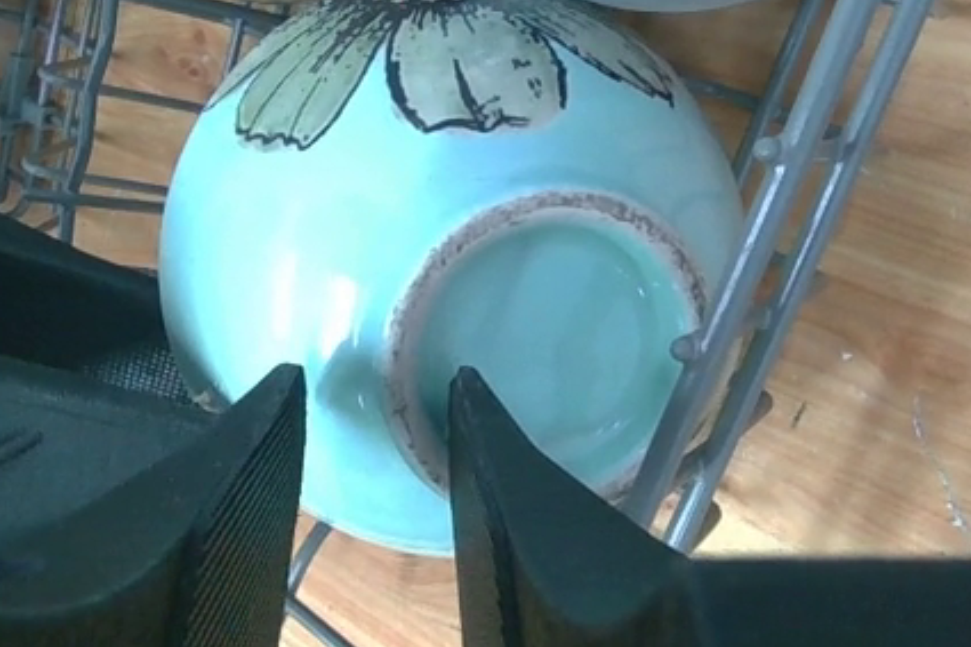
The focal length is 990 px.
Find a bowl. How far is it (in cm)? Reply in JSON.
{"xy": [460, 206], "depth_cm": 14.5}
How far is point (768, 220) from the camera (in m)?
0.13
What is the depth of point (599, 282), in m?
0.15
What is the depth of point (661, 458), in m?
0.15
